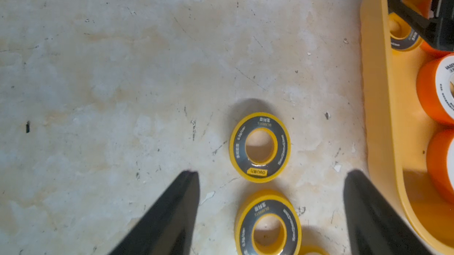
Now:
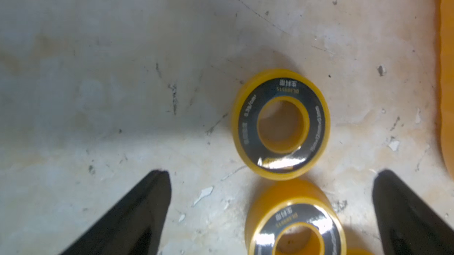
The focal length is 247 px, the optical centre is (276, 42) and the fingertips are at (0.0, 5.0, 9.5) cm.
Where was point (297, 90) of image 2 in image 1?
[270, 124]
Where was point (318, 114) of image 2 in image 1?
[283, 140]
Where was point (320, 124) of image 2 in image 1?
[284, 146]
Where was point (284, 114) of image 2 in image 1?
[262, 140]
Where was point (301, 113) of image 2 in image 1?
[272, 139]
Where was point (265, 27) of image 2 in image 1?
[252, 85]
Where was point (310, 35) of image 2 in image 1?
[281, 91]
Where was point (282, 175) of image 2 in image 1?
[260, 179]
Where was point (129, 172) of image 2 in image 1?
[161, 178]
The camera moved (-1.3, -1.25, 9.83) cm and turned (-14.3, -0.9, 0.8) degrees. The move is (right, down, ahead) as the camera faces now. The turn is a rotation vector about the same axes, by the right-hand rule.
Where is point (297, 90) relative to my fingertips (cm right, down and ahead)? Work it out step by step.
Match in image 1: (270, 124)
Lens distortion: small, but non-square pixels can throw off triangulation
Estimated depth ≈ 13.6 cm
Right of the camera = (x − centre x) × depth / focal length = (297 − 276) × 13.6 / 247 = 1.2 cm
Down from the camera = (y − centre y) × depth / focal length = (90 − 42) × 13.6 / 247 = 2.6 cm
From the fingertips = (right, down, depth) − fingertips = (1.2, 2.6, 13.6) − (0.0, 5.0, 9.5) = (1.2, -2.4, 4.1) cm
Between the fingers? no
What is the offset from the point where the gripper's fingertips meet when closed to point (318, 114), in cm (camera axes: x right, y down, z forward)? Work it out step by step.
Match in image 1: (283, 140)
Lens distortion: small, but non-square pixels can throw off triangulation
Estimated depth ≈ 13.6 cm
Right of the camera ≈ 2.3 cm
Down from the camera ≈ 3.7 cm
From the fingertips = (right, down, depth) − fingertips = (2.3, 3.7, 13.6) − (0.0, 5.0, 9.5) = (2.3, -1.3, 4.1) cm
Between the fingers? no
